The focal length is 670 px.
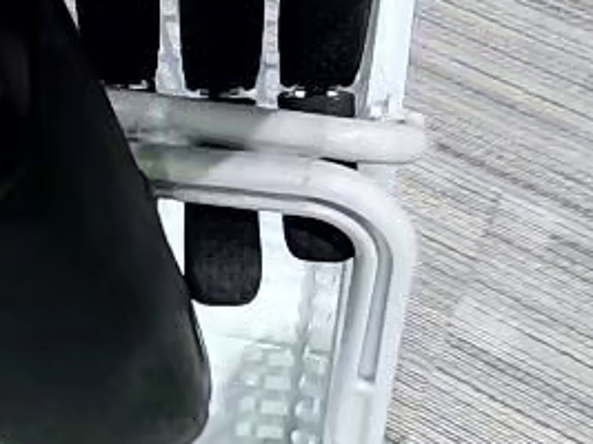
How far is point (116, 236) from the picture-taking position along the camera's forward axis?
0.228 feet

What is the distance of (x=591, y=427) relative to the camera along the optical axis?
626 millimetres

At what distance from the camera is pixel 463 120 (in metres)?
0.71

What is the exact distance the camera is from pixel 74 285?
6.8 centimetres

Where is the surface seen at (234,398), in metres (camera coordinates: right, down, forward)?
(-0.042, 0.115, 0.450)

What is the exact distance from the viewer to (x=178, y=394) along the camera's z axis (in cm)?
9.2

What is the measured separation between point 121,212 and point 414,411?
0.57 m

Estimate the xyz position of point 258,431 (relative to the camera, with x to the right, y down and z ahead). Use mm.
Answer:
(-25, 128, 425)

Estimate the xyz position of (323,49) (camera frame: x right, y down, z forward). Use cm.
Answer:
(0.4, -3.0, 11.7)

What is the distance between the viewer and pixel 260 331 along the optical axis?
1.561ft

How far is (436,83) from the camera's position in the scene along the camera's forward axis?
2.372 ft

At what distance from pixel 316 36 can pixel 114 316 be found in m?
0.06

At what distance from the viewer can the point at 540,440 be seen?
61.5 cm

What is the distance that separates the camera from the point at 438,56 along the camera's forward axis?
73.5 centimetres
